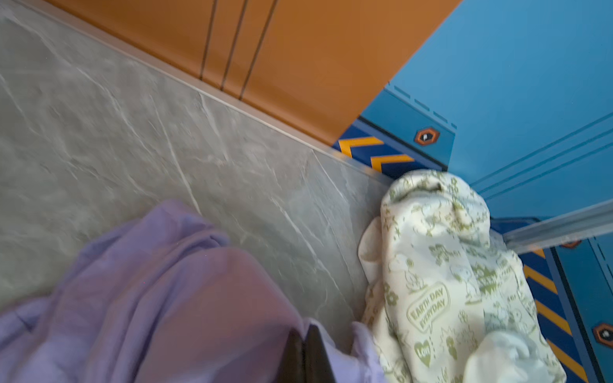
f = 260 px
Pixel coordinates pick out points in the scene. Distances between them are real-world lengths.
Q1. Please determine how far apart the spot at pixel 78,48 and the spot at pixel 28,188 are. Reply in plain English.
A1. As the crow flies, the spot at pixel 78,48 to the spot at pixel 28,188 is 20.5 centimetres.

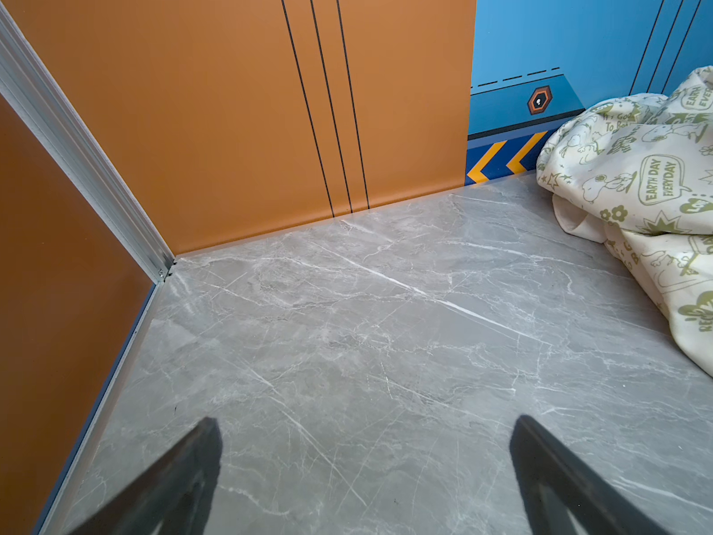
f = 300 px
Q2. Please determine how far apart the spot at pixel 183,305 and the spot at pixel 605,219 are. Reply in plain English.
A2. As the crow flies, the spot at pixel 183,305 to the spot at pixel 605,219 is 58.9 centimetres.

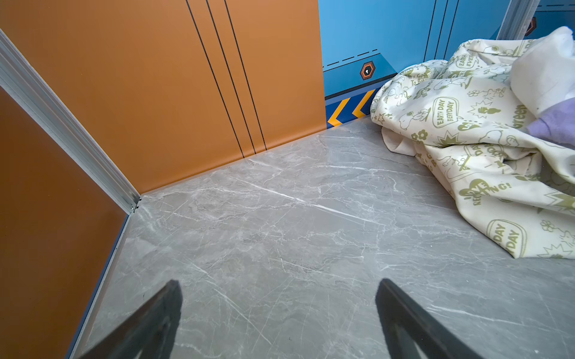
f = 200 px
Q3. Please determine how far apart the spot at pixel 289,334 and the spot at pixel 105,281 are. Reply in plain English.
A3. As the crow flies, the spot at pixel 289,334 to the spot at pixel 105,281 is 37.0 centimetres.

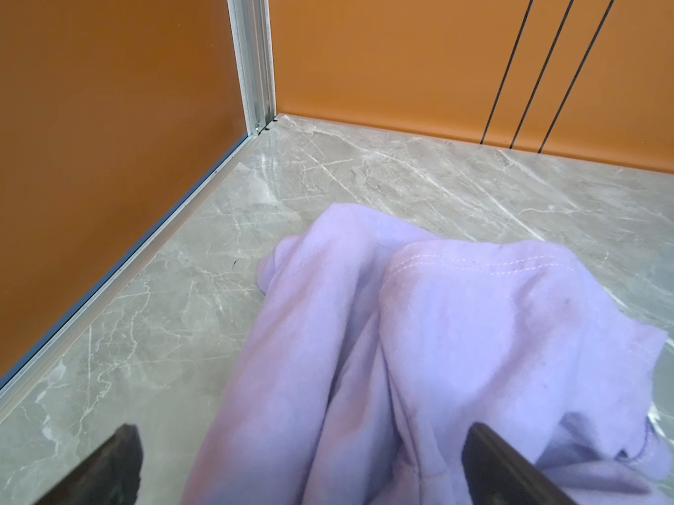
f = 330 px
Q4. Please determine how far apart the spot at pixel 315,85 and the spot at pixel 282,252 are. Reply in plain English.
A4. As the crow flies, the spot at pixel 315,85 to the spot at pixel 282,252 is 35.9 centimetres.

